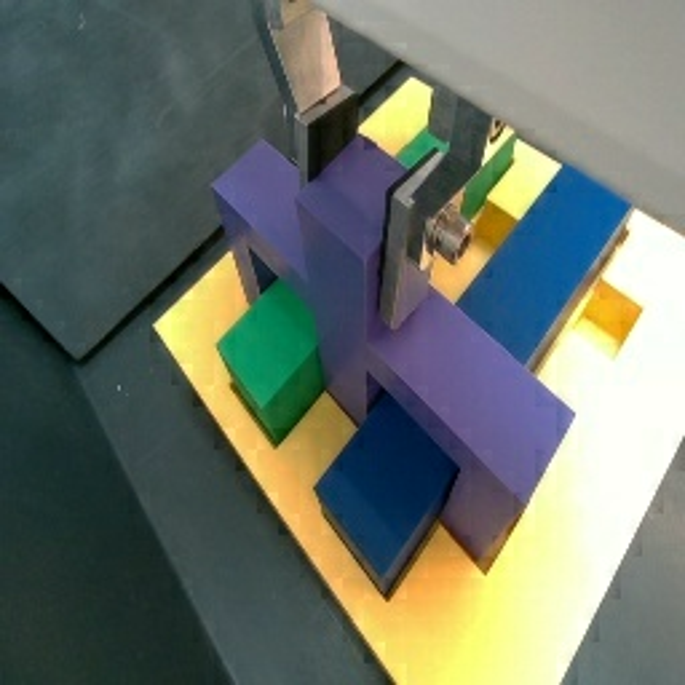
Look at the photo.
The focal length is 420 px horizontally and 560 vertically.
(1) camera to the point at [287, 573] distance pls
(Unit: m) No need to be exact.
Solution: 0.23 m.
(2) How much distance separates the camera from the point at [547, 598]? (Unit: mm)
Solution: Approximately 163 mm.
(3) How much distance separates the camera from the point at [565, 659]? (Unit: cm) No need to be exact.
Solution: Around 15 cm.
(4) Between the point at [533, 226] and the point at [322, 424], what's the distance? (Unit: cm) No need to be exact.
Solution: Straight line: 13 cm.
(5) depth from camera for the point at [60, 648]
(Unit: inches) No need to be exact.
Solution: It's 6 in away.
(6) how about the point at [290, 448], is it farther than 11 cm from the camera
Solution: yes
